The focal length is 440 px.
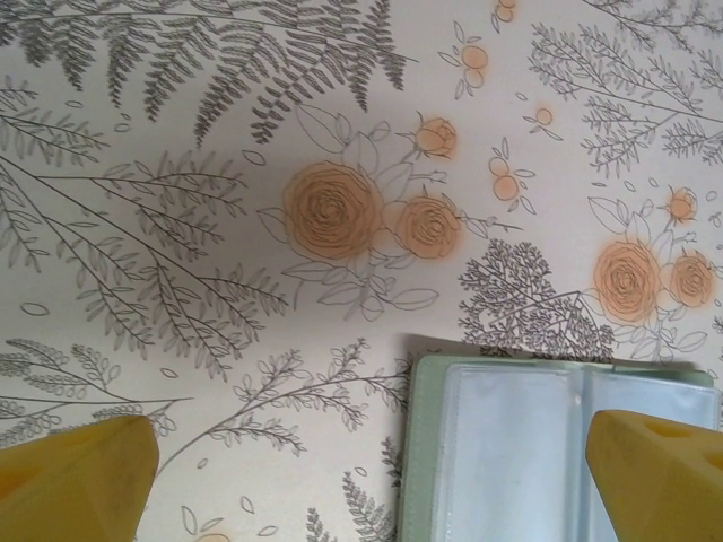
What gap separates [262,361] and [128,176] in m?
0.082

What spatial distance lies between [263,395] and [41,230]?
0.094 meters

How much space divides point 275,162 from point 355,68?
0.054 meters

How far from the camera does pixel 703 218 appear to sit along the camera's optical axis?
0.229 m

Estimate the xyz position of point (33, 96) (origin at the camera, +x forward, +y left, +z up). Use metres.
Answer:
(0.149, 0.114, 0.060)

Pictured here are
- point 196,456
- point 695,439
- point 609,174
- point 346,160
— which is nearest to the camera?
point 695,439

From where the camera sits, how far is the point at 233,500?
6.11 inches

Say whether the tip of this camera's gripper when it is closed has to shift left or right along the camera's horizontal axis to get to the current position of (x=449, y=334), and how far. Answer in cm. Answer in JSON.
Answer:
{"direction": "right", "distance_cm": 3.3}

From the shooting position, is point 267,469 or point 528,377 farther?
point 528,377

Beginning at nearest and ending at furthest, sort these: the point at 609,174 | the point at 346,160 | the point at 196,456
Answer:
the point at 196,456, the point at 346,160, the point at 609,174

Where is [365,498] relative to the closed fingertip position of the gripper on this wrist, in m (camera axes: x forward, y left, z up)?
(0.075, 0.002, -0.053)

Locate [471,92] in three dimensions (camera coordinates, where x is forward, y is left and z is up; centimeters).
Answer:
(19.7, -4.8, 8.1)

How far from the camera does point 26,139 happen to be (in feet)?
0.484

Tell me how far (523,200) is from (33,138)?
192mm

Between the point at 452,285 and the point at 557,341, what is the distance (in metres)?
0.058

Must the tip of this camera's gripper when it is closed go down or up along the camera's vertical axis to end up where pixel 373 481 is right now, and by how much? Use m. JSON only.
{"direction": "down", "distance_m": 0.047}

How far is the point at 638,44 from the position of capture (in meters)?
0.227

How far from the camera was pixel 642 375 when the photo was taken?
8.02 inches

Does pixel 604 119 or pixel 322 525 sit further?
pixel 604 119

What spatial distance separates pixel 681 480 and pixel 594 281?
15.3 cm

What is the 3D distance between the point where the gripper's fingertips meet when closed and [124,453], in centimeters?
4.9

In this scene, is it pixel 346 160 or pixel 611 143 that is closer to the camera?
pixel 346 160

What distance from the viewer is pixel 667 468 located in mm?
71

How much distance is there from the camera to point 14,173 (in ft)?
0.478

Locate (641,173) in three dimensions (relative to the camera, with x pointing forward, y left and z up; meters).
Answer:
(0.220, -0.139, 0.050)

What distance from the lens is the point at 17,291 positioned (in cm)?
14.3

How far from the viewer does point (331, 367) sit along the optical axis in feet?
0.555
